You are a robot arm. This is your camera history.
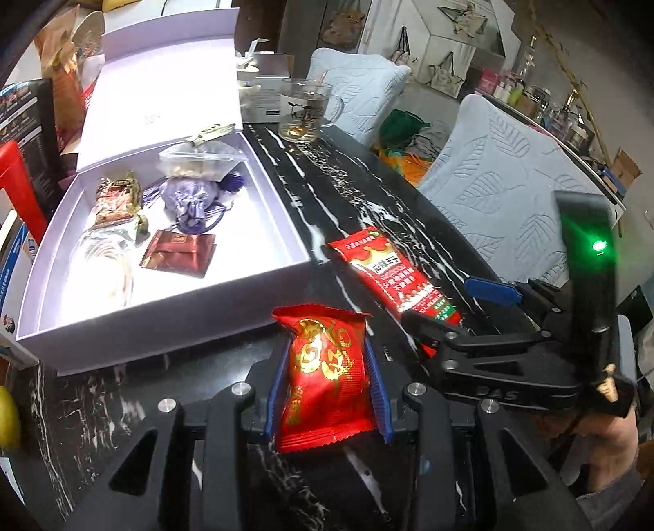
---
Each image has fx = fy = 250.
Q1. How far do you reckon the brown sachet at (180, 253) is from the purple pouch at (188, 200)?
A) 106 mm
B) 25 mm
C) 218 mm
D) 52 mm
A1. D) 52 mm

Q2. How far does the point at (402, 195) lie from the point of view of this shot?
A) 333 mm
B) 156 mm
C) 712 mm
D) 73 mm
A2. A) 333 mm

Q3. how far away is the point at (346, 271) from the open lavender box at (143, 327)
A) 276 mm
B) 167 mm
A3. B) 167 mm

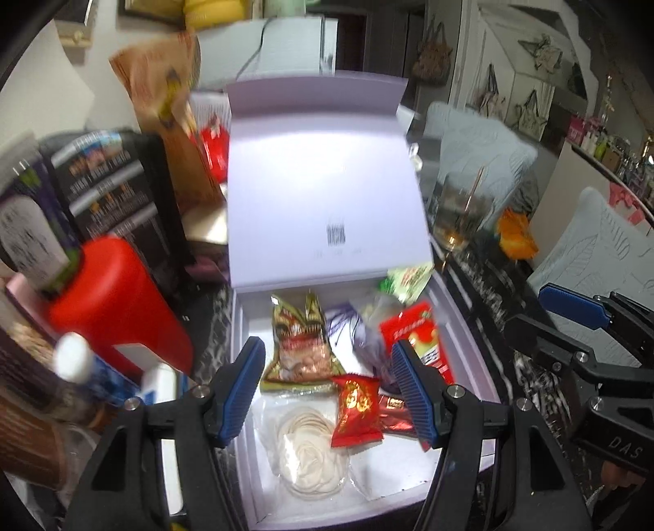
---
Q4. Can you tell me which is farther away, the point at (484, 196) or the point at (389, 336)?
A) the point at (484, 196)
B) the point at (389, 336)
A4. A) the point at (484, 196)

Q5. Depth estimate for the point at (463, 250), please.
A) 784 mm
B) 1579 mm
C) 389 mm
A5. C) 389 mm

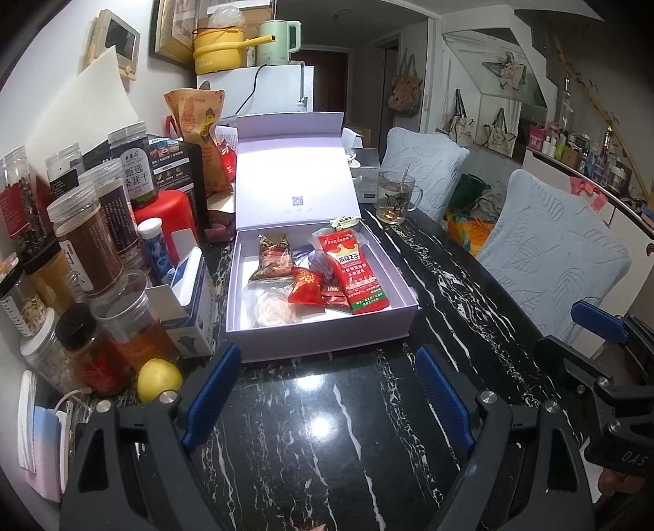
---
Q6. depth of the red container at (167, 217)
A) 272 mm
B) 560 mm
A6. A) 272 mm

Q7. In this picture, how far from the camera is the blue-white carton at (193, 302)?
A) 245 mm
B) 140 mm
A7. A) 245 mm

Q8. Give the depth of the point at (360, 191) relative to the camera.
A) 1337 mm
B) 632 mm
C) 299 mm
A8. B) 632 mm

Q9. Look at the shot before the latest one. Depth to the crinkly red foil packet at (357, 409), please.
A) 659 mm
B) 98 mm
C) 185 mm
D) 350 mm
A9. C) 185 mm

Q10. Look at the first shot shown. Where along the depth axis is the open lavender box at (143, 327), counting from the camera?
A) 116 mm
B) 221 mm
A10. A) 116 mm

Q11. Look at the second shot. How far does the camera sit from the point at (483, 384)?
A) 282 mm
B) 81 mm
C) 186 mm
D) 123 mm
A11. C) 186 mm

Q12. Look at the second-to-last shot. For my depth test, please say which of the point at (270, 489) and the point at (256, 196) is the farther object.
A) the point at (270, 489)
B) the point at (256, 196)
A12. B) the point at (256, 196)

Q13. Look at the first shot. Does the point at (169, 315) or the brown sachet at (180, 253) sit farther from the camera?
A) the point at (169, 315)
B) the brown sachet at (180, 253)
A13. B) the brown sachet at (180, 253)

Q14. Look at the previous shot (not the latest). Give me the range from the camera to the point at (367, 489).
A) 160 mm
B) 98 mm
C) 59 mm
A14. A) 160 mm

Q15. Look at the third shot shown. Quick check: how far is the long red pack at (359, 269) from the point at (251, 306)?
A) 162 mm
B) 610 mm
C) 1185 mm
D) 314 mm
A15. A) 162 mm

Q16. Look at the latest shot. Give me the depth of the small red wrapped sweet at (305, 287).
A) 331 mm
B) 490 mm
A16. A) 331 mm

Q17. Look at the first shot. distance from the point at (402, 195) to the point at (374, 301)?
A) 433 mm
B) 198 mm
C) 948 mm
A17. B) 198 mm

